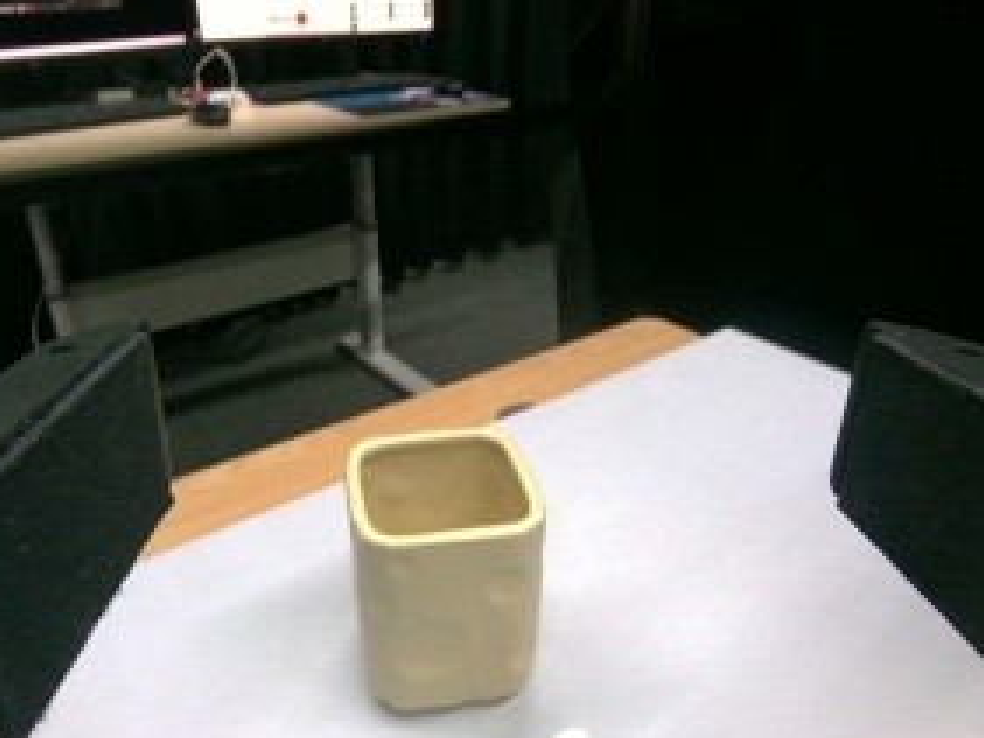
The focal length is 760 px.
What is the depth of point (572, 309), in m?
1.729
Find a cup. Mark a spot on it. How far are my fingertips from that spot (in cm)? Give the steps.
Where the fingertips would meet: at (482, 356), depth ≈ 10.8 cm
Cup: at (439, 484), depth ≈ 38.7 cm
Ahead = object depth - fingertip depth = 38.7 - 10.8 = 27.9 cm
Right of the fingertips ≈ -0.9 cm
Down from the fingertips ≈ 5.3 cm
Total distance = sqrt(ahead^2 + right^2 + down^2) = sqrt(27.9^2 + (-0.9)^2 + 5.3^2) = 28.4 cm
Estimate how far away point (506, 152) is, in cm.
277.2
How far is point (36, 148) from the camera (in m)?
1.213
